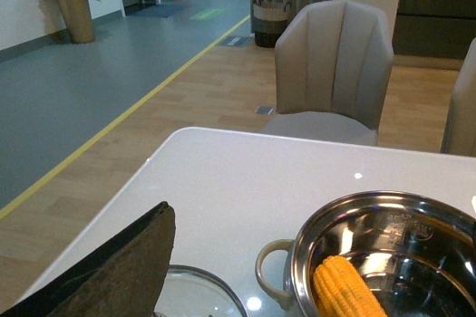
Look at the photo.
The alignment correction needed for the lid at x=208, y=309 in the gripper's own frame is 11.1cm to the left and 34.2cm down.
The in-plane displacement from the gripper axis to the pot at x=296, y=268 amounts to 0.3cm to the left and 21.8cm down.
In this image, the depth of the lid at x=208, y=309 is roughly 45.5cm.
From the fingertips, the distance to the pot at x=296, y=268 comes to 27.7cm.
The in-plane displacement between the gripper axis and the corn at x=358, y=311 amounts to 5.7cm to the right and 24.1cm down.
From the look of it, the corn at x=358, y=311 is 34.3cm from the camera.
